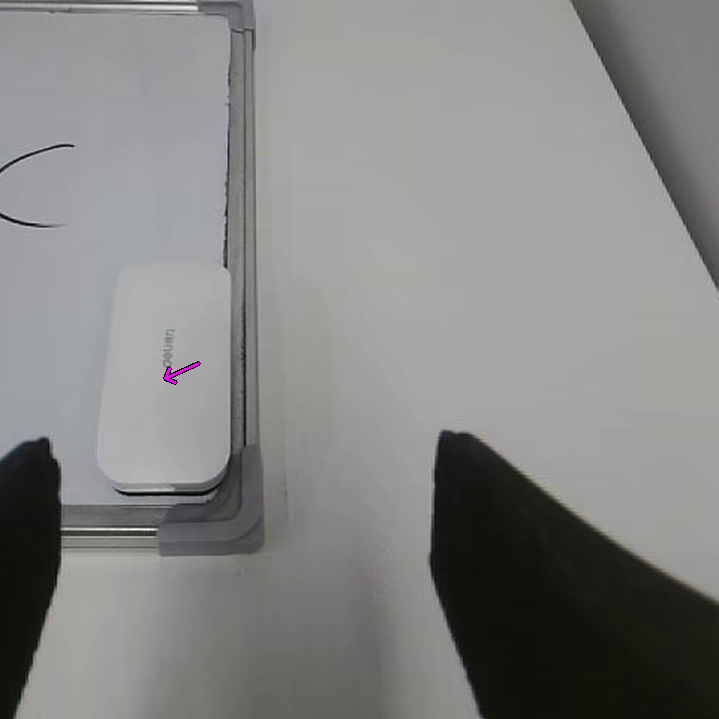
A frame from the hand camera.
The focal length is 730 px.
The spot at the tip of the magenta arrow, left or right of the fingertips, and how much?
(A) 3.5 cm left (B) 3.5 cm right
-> (A) 3.5 cm left
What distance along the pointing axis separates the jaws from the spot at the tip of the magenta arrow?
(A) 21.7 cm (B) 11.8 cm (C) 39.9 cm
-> (A) 21.7 cm
